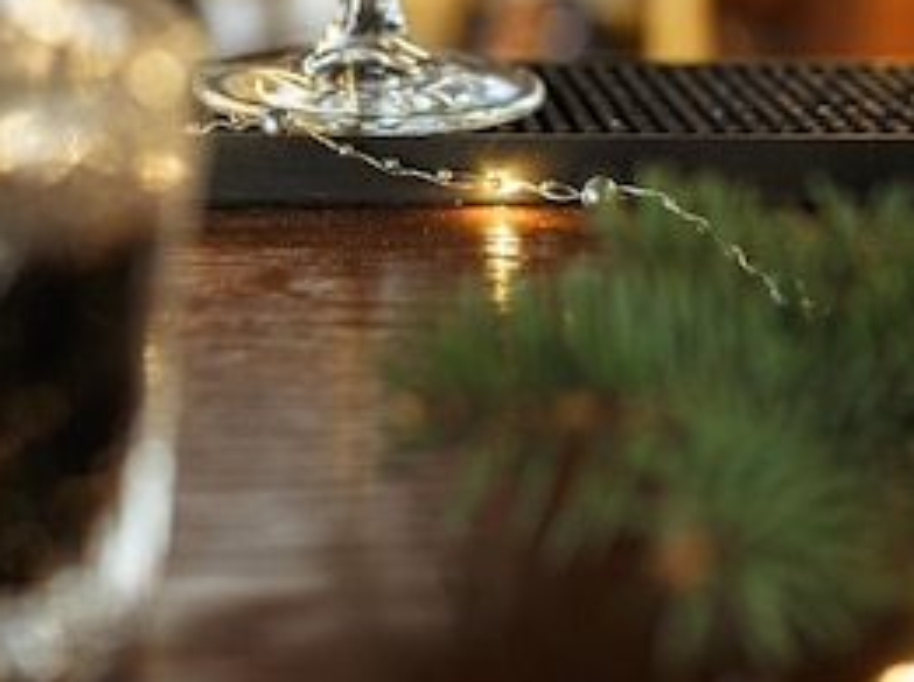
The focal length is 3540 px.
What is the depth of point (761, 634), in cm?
51.2
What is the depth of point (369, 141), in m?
0.72
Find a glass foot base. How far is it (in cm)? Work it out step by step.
Location: (372, 92)
Endpoints: (194, 85), (541, 96)
Span in the image = √((541 − 194)² + (96 − 85)²) = 347 px
True span ≈ 7.4 cm
Depth = focal length × true span / span in the image = 3540 × 7.4 / 347 = 75.5 cm
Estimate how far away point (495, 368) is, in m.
0.57
